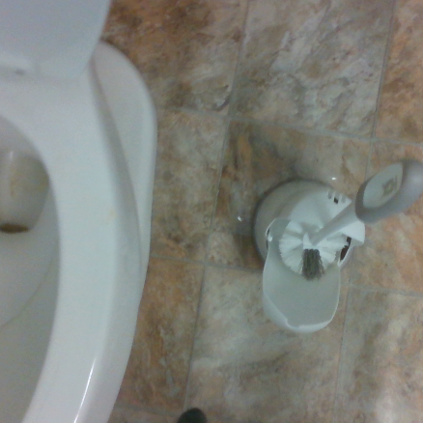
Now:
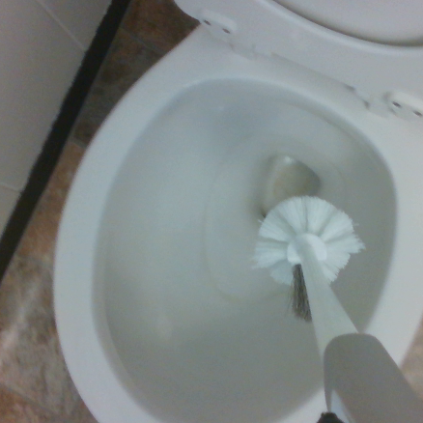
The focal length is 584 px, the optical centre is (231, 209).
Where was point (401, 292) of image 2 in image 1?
[84, 294]
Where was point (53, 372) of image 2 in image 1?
out of view
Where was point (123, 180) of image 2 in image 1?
out of view
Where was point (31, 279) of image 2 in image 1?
out of view
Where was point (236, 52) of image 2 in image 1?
out of view
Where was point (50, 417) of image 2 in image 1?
out of view
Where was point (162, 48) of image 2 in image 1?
out of view
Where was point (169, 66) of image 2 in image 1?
out of view
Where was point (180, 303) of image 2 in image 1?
out of view
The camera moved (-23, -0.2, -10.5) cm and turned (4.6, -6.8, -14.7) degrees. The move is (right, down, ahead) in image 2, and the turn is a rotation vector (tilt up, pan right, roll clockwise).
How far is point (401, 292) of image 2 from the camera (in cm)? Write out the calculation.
Same point in image 1: (84, 294)
Lens distortion: small
With the camera's turn undone = (84, 294) rotated by (-4.6, 6.8, 14.7) degrees = (132, 308)
Disparity in x = 132 - 401 = -269 px
Pixels from centre = 132 - 231 = -99 px
Depth = (focal length · move right - pixels from centre · move ahead) / disparity = (584 · (-23) - (-99) · (-10.5)) / (-269) = (-13432 - 1039.5) / (-269) = -14471.5 / (-269) = 53.8 cm
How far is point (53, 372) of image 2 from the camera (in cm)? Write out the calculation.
Same point in image 1: out of view, so can't triangulate
Depth by eye ≈ 93.3 cm
